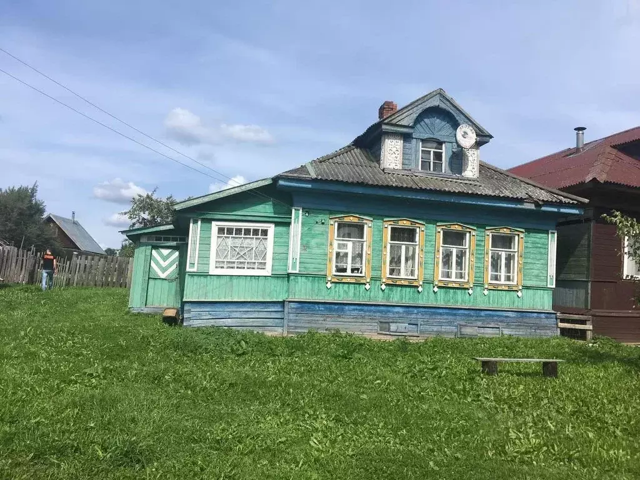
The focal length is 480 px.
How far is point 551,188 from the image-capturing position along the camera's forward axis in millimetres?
14203

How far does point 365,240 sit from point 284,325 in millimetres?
2928

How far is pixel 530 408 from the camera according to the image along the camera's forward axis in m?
6.55

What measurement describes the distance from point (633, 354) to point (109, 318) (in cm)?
1245

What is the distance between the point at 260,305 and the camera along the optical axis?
11719 mm

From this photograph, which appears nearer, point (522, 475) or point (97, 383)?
point (522, 475)

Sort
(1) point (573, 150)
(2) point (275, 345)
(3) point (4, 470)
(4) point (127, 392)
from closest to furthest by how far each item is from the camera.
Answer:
(3) point (4, 470) → (4) point (127, 392) → (2) point (275, 345) → (1) point (573, 150)

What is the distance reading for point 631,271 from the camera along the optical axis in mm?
13922

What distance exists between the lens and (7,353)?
7.78 metres

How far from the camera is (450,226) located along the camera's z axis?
12758 mm

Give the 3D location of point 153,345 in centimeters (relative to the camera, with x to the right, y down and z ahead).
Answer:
(-312, 198, 901)

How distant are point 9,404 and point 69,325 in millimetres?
5187

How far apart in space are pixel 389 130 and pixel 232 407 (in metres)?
9.23

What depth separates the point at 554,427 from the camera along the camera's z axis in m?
5.88

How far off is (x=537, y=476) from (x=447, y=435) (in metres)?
1.09

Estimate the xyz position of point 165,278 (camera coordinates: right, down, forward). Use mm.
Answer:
(-4536, 1132, 14180)

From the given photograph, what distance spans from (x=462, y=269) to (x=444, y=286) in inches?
29.3

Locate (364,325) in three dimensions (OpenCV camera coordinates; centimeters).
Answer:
(109, 211, 1194)

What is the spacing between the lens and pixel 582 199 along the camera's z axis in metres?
12.9

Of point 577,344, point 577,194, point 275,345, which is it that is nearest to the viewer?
point 275,345

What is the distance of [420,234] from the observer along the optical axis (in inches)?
494

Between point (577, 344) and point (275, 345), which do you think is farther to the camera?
point (577, 344)

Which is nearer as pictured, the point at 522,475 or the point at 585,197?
the point at 522,475
